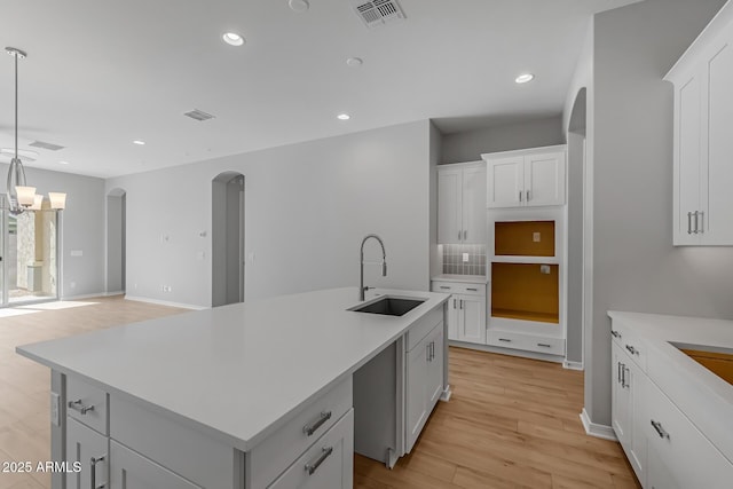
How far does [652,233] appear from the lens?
196 cm

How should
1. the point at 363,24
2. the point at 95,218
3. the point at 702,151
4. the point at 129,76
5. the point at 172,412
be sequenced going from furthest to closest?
the point at 95,218 > the point at 129,76 > the point at 363,24 > the point at 702,151 > the point at 172,412

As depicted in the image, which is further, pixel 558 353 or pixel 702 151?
pixel 558 353

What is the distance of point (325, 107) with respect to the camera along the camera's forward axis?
12.0ft

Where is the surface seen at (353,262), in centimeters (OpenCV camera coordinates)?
(-19, 27, 450)

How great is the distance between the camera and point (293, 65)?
2.80m

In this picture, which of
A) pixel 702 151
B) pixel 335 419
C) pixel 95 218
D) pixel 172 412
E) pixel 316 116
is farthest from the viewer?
pixel 95 218

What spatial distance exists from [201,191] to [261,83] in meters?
3.74

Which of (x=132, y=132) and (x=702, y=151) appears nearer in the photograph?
(x=702, y=151)

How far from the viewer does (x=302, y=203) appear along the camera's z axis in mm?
4945

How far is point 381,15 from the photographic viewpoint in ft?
7.08

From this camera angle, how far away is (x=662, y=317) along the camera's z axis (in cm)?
188

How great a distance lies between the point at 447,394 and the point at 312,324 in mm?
1624

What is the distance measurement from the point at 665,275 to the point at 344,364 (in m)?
2.14

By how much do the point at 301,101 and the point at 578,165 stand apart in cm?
310

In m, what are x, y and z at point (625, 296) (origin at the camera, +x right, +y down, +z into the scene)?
(1.72, 0.34, 2.02)

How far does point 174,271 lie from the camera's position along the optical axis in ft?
21.0

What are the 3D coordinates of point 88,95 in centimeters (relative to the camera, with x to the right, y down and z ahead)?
(-303, -163, 333)

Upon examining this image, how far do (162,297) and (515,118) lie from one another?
744 cm

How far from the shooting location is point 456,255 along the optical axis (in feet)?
14.6

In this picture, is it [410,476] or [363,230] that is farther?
[363,230]

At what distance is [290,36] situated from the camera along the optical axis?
2.38 meters

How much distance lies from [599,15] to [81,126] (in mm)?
5960
